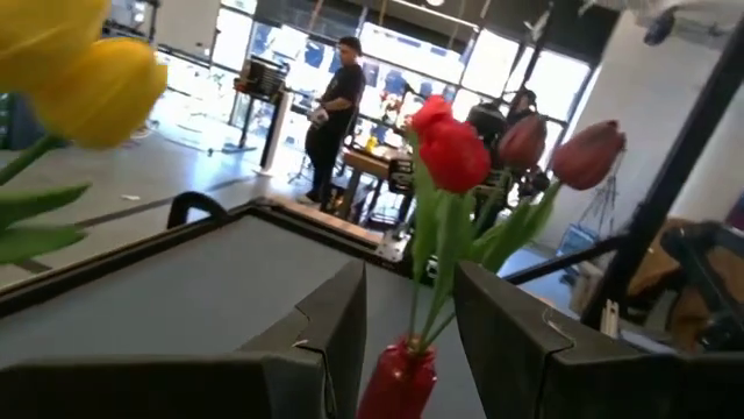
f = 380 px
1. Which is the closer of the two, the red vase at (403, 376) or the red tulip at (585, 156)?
red tulip
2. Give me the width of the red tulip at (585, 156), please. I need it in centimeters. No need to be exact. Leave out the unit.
3
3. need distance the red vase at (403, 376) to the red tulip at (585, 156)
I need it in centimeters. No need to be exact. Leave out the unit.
21
